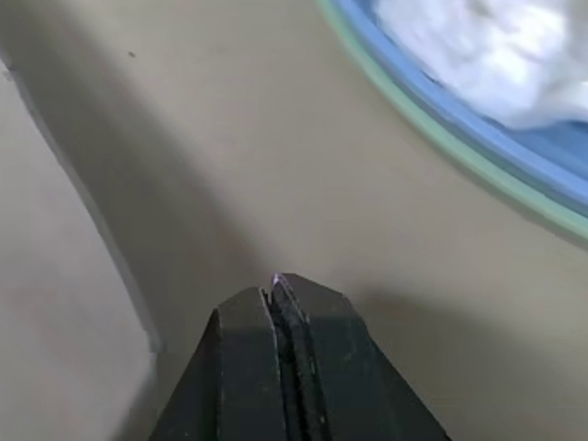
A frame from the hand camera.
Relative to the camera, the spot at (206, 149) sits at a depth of 13.0 centimetres.
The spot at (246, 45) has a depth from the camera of 14.0 centimetres.
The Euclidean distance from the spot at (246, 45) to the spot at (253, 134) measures 2.1 centimetres.
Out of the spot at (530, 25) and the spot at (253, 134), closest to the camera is the spot at (530, 25).
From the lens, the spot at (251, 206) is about 12.3 centimetres away.
